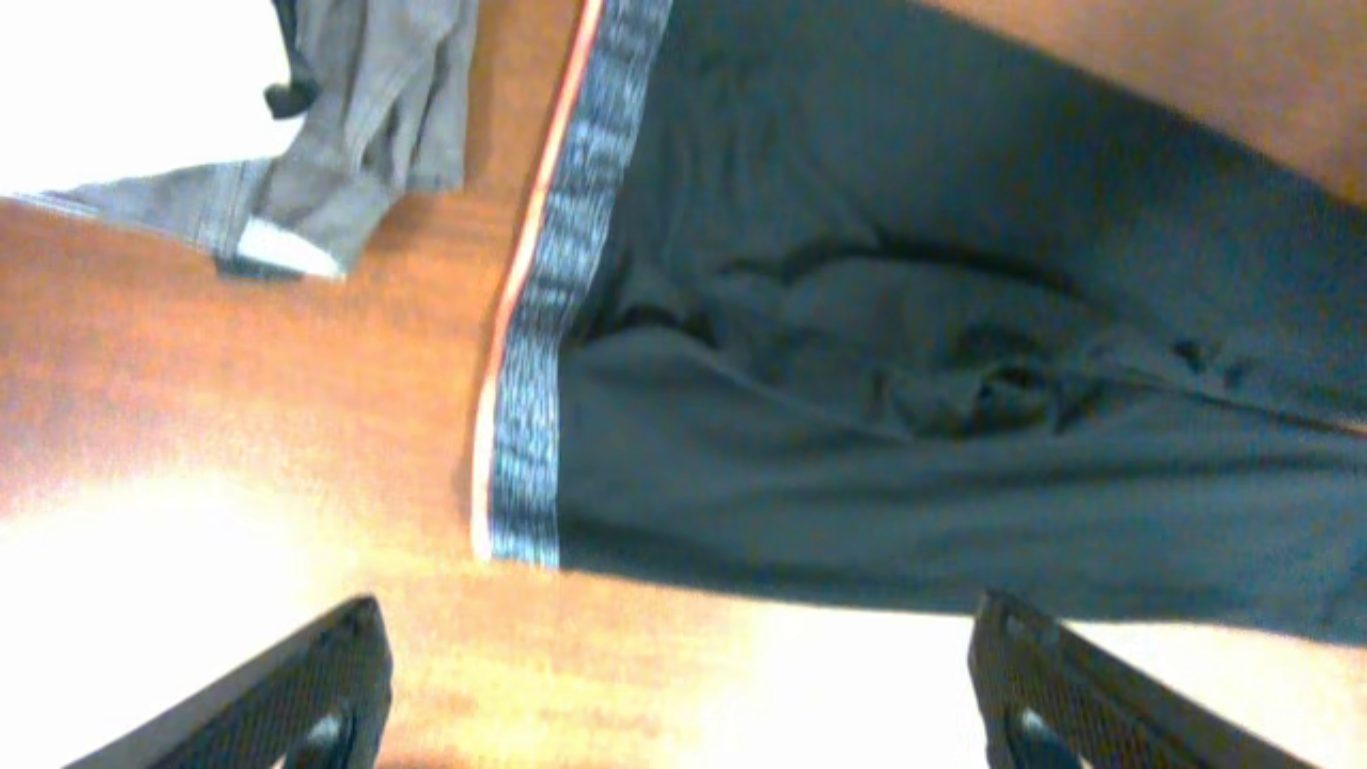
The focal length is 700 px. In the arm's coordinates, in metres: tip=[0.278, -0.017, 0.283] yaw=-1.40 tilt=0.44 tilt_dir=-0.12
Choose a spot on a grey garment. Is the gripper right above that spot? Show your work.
Grey garment: at (376, 148)
Where the gripper would land: (613, 431)
Offset right in the picture ≈ -0.116 m
Offset up in the picture ≈ 0.140 m
Picture right, in the arm's axes = (cos(yaw), sin(yaw)) = (cos(-1.40), sin(-1.40)) = (0.170, -0.985)
Picture up, in the arm's axes = (-sin(yaw), cos(yaw)) = (0.985, 0.170)
Move = offset right × picture right + offset up × picture up = -0.116 × (0.170, -0.985) + 0.140 × (0.985, 0.170) = (0.118, 0.138) m
Goal = tip + move = (0.278, -0.017) + (0.118, 0.138) = (0.396, 0.121) m
Length of the move = √(0.118² + 0.138²) = 0.182 m
Lined up (within 0.02 m)? 0.182 ≥ 0.02, so no
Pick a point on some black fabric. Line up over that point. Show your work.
Black fabric: at (966, 351)
Where the gripper would land: (613, 431)
Offset right in the picture ≈ 0.205 m
Offset up in the picture ≈ 0.046 m
Picture right, in the arm's axes = (cos(yaw), sin(yaw)) = (cos(-1.40), sin(-1.40)) = (0.170, -0.985)
Picture up, in the arm's axes = (-sin(yaw), cos(yaw)) = (0.985, 0.170)
Move = offset right × picture right + offset up × picture up = 0.205 × (0.170, -0.985) + 0.046 × (0.985, 0.170) = (0.080, -0.194) m
Goal = tip + move = (0.278, -0.017) + (0.080, -0.194) = (0.358, -0.211) m
Length of the move = √(0.080² + (-0.194)²) = 0.210 m
Lined up to begin with (within 0.02 m)? 0.210 ≥ 0.02, so no
